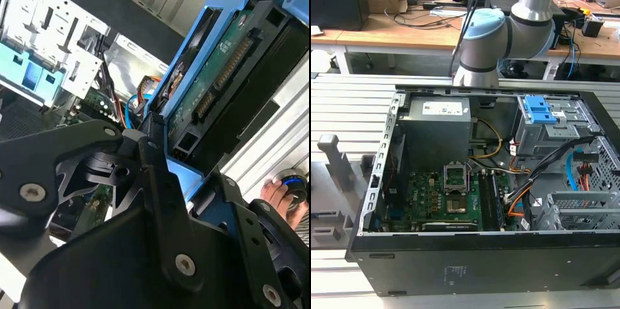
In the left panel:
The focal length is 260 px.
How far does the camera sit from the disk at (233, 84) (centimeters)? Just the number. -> 11.2
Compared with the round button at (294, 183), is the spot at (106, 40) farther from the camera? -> no
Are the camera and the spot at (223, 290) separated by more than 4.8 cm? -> yes
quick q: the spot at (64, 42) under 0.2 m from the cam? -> no
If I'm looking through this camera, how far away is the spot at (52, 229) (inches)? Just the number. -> 19.2
